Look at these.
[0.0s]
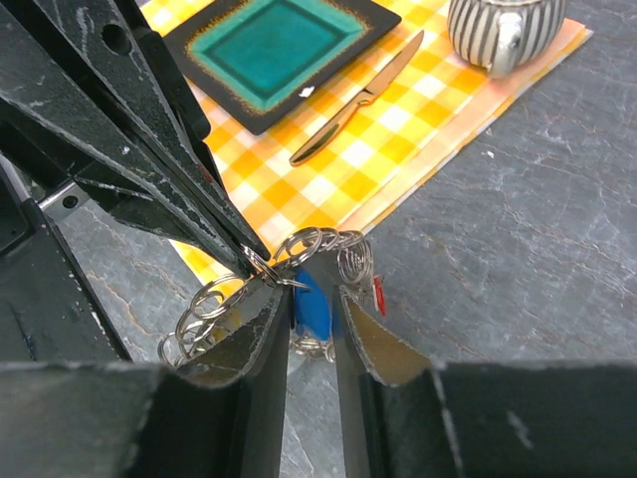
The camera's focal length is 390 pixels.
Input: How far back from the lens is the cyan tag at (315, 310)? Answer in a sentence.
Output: The range from the camera to the cyan tag at (315, 310) is 150 millimeters.
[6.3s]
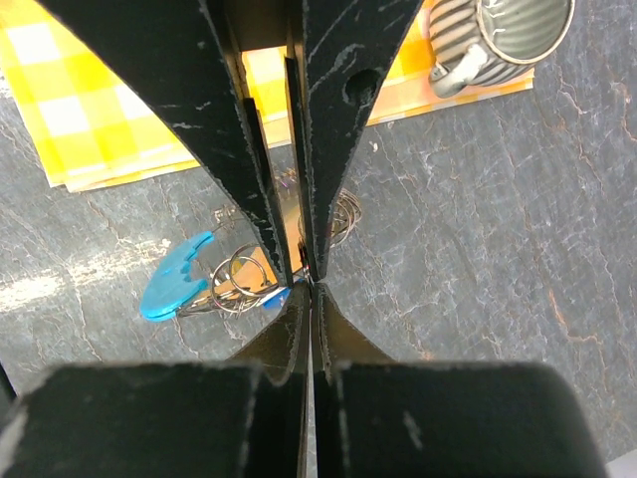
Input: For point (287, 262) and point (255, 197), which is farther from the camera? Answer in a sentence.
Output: Between point (255, 197) and point (287, 262), the one that lies farther from the camera is point (287, 262).
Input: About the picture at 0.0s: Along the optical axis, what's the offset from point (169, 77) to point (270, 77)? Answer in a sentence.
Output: The depth of point (270, 77) minus the depth of point (169, 77) comes out to 256 millimeters.
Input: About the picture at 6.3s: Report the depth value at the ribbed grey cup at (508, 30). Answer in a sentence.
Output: The ribbed grey cup at (508, 30) is at a depth of 322 millimeters.
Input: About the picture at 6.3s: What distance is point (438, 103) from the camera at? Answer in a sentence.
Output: The estimated depth of point (438, 103) from the camera is 360 millimeters.
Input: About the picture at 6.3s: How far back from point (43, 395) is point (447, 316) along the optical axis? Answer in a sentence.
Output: The extra depth of point (447, 316) over point (43, 395) is 384 millimeters.
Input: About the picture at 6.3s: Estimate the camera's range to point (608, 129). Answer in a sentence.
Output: The camera is separated from point (608, 129) by 428 millimeters.
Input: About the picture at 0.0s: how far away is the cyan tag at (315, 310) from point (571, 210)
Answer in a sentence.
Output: A straight line from point (571, 210) to the cyan tag at (315, 310) would be 268 millimeters long.
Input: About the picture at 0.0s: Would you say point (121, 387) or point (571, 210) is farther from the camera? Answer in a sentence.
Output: Ranking point (121, 387) and point (571, 210) by depth, the farther comes out as point (571, 210).
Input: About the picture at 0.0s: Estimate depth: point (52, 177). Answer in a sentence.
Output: Point (52, 177) sits 161 millimeters from the camera.
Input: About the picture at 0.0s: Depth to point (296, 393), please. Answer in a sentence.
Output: The photo places point (296, 393) at a depth of 289 millimeters.
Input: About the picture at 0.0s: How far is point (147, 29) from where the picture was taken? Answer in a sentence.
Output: Point (147, 29) has a depth from the camera of 149 millimeters.
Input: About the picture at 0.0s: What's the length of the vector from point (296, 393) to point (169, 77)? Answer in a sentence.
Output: Between point (296, 393) and point (169, 77), the distance is 227 millimeters.
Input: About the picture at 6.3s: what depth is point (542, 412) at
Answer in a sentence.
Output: The depth of point (542, 412) is 32 millimeters.
